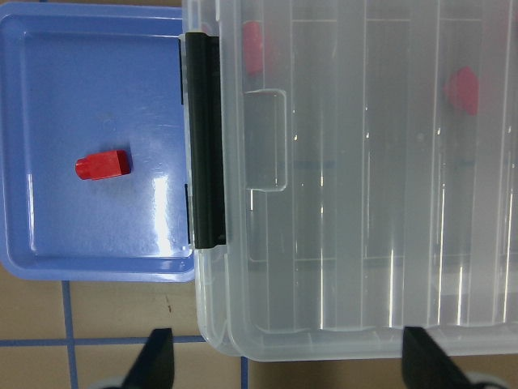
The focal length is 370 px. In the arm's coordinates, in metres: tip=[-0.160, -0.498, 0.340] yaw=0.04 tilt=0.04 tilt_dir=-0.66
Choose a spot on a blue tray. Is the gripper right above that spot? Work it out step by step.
Blue tray: at (91, 72)
Going straight down, the gripper lands at: (263, 207)
Gap right in the image: about -0.212 m
Gap up in the image: about 0.173 m
Image right, in the arm's axes = (cos(yaw), sin(yaw)) = (cos(0.04), sin(0.04)) = (0.999, 0.040)
Image up, in the arm's axes = (-sin(yaw), cos(yaw)) = (-0.040, 0.999)
Move = gap right * image right + gap up * image up = -0.212 * (0.999, 0.040) + 0.173 * (-0.040, 0.999) = (-0.219, 0.164) m
Target = tip + move = (-0.160, -0.498) + (-0.219, 0.164) = (-0.379, -0.334) m
Length of the move = sqrt((-0.219)^2 + 0.164^2) = 0.274 m
Lined up (within 0.02 m)? 0.274 >= 0.02, so no
